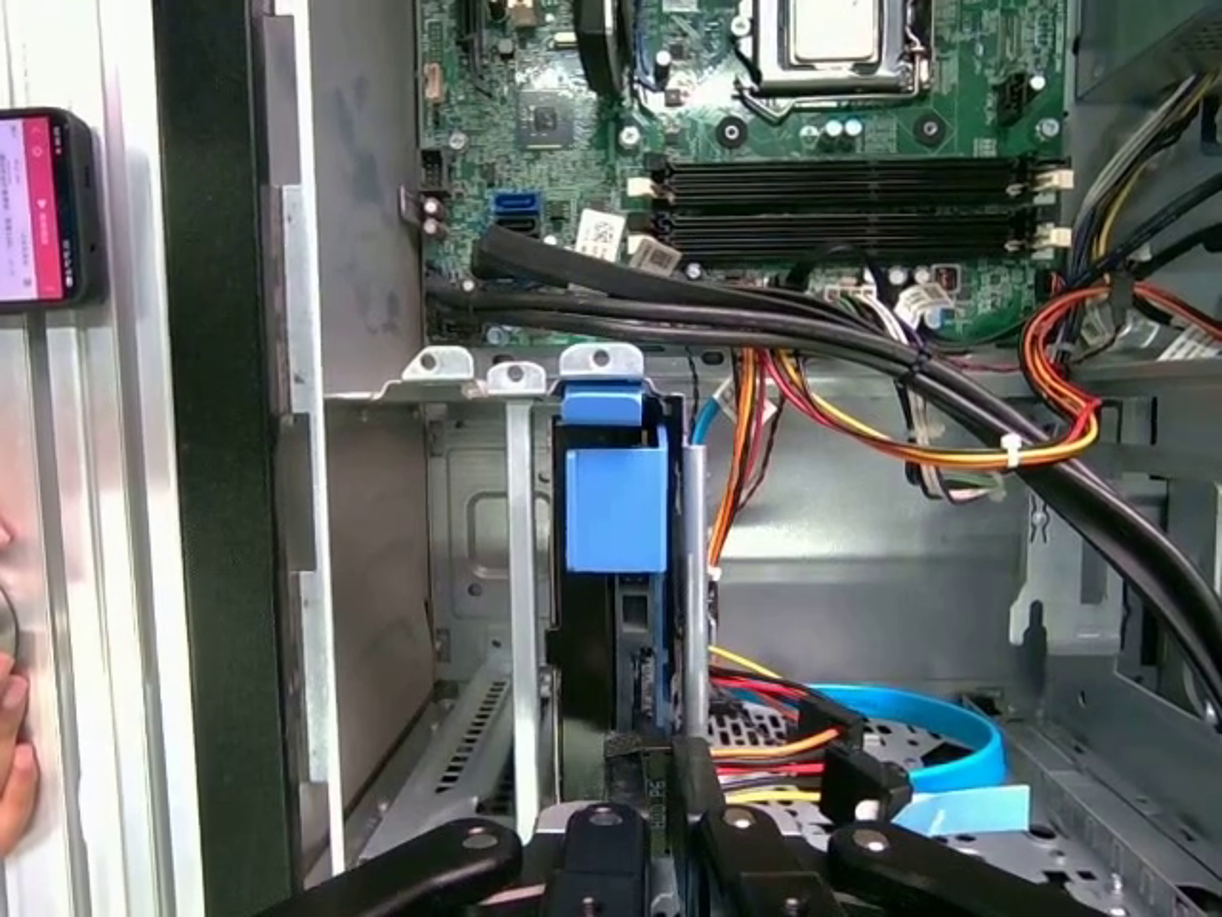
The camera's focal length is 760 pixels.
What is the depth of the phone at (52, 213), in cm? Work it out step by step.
Real span ~ 7.9 cm
Endpoints: (52, 107), (52, 304)
Apparent span = 304 - 107 = 197 px
Distance = focal length * real span / apparent span = 760 * 7.9 / 197 = 30.5 cm
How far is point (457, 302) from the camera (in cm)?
25.8
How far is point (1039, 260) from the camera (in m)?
0.288
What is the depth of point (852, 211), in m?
0.287
